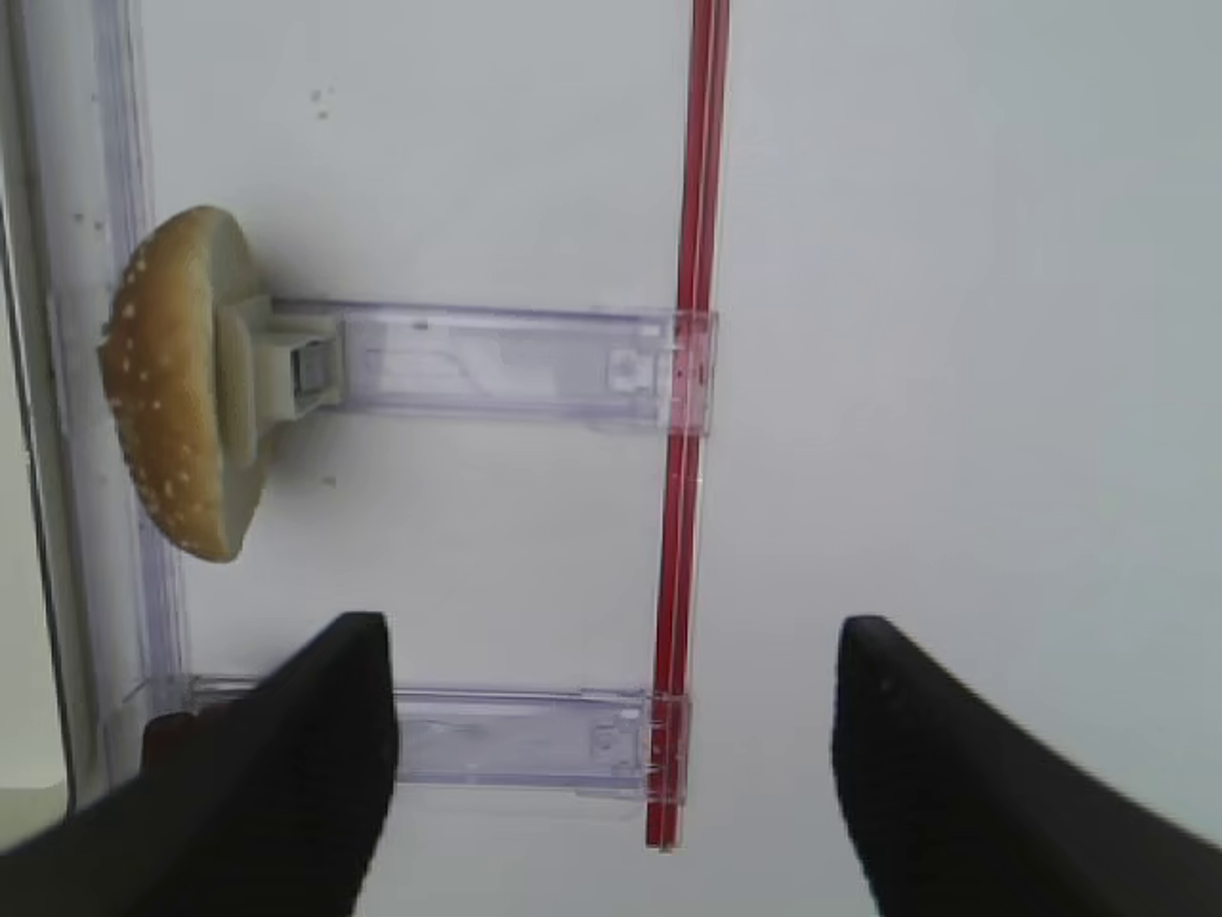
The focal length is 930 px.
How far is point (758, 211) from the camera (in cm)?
27.1
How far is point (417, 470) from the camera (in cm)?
29.0
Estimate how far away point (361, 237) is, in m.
0.272
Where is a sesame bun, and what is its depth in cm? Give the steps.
Pixel: (193, 268)
Opposite edges: (177, 215), (185, 549)
Size in pixels = sqrt((185 - 177)^2 + (549 - 215)^2) = 334 px
True size: about 7.7 cm
Distance = focal length * true size / size in pixels = 930 * 7.7 / 334 = 21.4 cm
